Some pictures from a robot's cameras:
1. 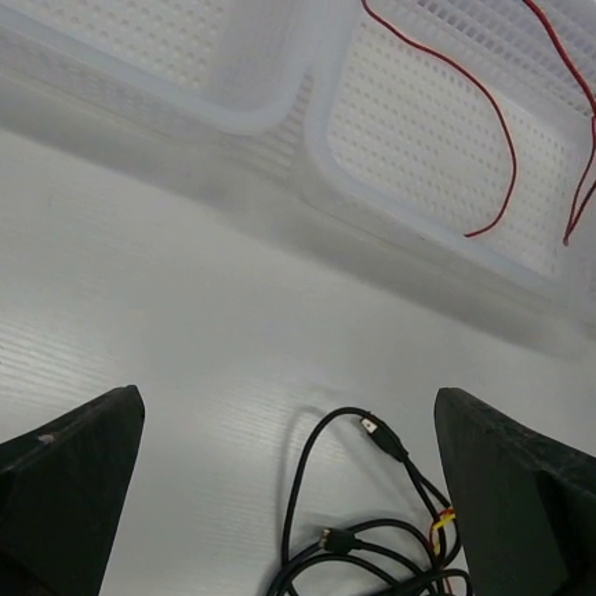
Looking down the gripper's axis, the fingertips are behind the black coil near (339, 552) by 1.5 inches.
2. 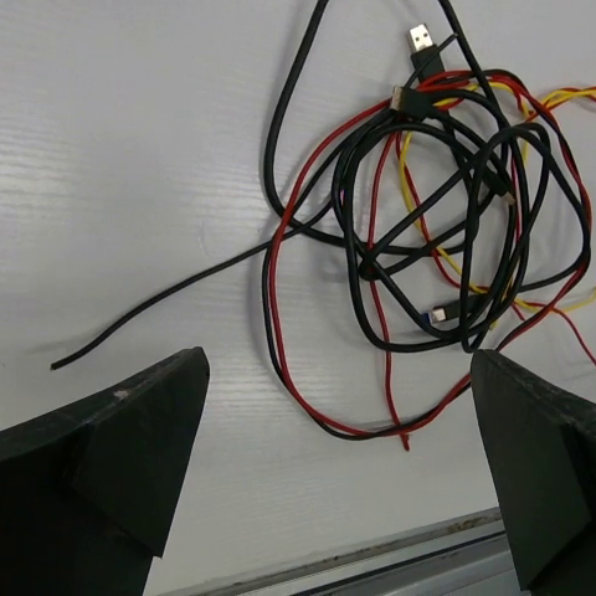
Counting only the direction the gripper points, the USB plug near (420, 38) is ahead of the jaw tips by 8.8 inches.
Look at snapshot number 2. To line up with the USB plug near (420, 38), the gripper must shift right.
